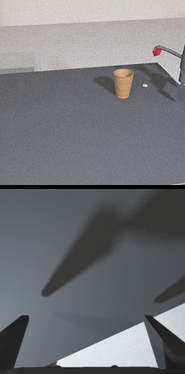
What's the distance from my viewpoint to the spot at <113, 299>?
190 mm.
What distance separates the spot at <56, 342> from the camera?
215 mm.
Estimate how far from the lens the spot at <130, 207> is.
153 mm.
